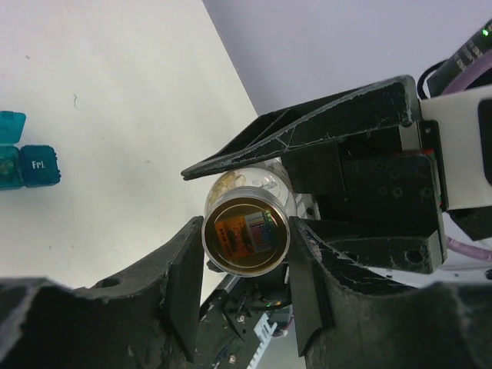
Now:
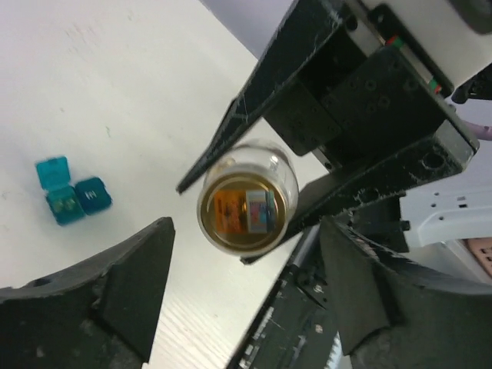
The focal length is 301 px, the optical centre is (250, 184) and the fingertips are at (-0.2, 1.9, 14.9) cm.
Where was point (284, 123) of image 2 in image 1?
[293, 159]
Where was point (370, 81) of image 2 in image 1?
[396, 172]
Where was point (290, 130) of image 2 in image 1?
[296, 168]
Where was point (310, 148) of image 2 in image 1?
[306, 191]
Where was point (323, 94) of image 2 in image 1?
[344, 156]
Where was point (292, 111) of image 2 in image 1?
[309, 154]
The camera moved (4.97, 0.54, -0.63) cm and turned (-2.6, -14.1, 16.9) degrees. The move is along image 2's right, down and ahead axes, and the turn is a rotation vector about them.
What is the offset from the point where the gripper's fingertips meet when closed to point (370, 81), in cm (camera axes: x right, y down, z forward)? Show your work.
Same point in image 1: (396, 172)
Lens distortion: small
With the camera's turn undone = (396, 172) rotated by (2.6, 14.1, -16.9) degrees = (488, 94)
Shift in x = 488 - 370 = 118 px
Pixels from centre = 488 - 250 = 238 px
Depth = (focal length * move right - pixels from centre * move ahead) / shift = (301 * 4.97 - 238 * (-0.63)) / 118 = (1495.97 - (-149.94)) / 118 = 1645.91 / 118 = 13.9 cm
Right of the camera = (x - centre x) * depth / focal length = (370 - 250) * 13.9 / 301 = 5.5 cm
Down from the camera = (y - centre y) * depth / focal length = (81 - 184) * 13.9 / 301 = -4.8 cm
Offset = (right, down, depth) - fingertips = (5.5, -4.8, 13.9) - (-0.2, 1.9, 14.9) = (5.7, -6.7, -1.0) cm
Would closing now pinch that exact spot? no
